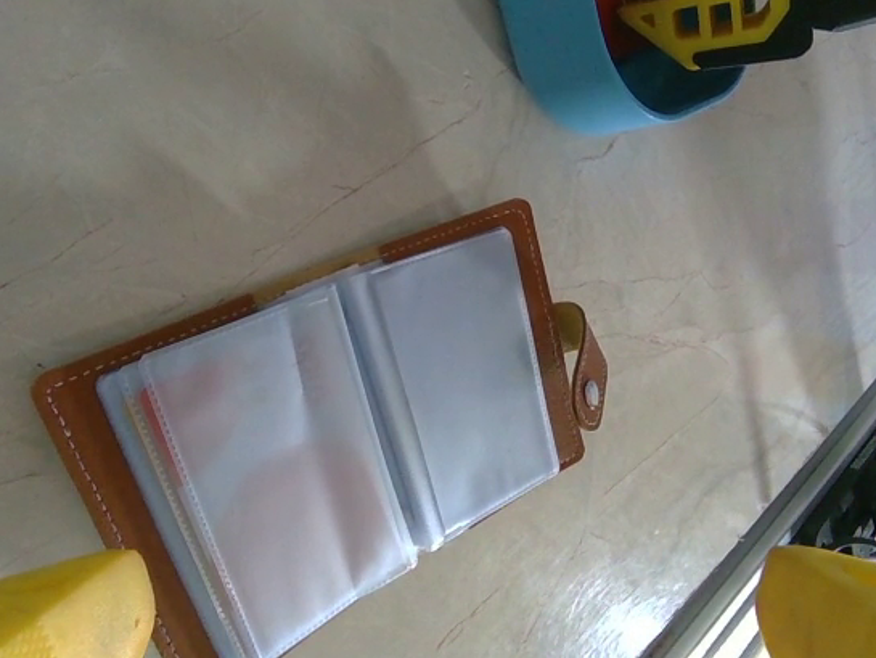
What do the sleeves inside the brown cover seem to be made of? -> Clear, flexible plastic
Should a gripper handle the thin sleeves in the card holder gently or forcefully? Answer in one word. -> Gently
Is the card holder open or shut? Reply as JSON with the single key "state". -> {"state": "open"}
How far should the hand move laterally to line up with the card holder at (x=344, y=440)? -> left: 3.1 cm
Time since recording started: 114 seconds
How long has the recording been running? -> 114 seconds
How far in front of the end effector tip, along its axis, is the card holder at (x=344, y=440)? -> 8.8 cm
